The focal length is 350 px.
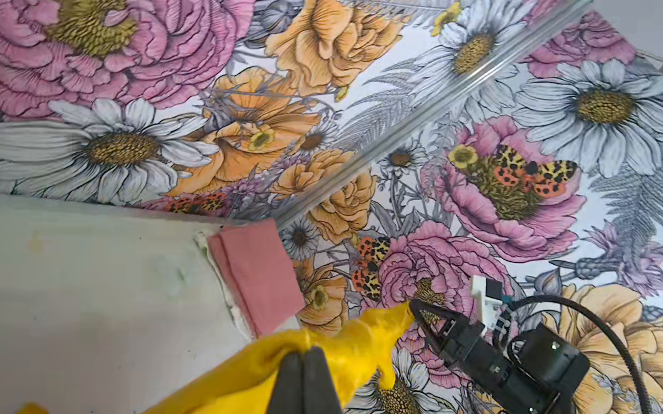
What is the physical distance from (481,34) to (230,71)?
1.828 feet

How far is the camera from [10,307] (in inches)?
16.86

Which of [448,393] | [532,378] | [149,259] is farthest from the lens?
[448,393]

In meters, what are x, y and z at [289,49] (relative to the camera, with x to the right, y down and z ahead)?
(-0.068, -0.233, 0.534)

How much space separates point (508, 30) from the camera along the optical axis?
797mm

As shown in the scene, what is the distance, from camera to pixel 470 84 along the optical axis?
86.3cm

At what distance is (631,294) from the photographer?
0.745 meters

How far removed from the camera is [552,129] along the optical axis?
815 millimetres

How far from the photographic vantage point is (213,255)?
770 millimetres

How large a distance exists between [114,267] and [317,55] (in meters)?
0.473

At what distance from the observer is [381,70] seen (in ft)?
2.295

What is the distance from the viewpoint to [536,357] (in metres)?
0.536

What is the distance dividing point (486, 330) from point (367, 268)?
0.409 meters

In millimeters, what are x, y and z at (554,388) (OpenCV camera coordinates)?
(293, 222, 523)

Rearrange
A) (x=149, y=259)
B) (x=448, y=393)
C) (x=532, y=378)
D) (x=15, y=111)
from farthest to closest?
(x=448, y=393) → (x=149, y=259) → (x=532, y=378) → (x=15, y=111)

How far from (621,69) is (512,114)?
0.213m

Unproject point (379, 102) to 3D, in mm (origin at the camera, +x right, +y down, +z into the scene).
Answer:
(106, -226, 800)

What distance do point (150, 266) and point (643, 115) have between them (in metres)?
1.001

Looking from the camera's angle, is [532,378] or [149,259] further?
[149,259]

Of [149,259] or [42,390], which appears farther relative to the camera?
[149,259]

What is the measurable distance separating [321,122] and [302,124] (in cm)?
5.3

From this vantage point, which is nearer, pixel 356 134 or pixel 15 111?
pixel 15 111

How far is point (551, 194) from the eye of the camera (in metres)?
0.808
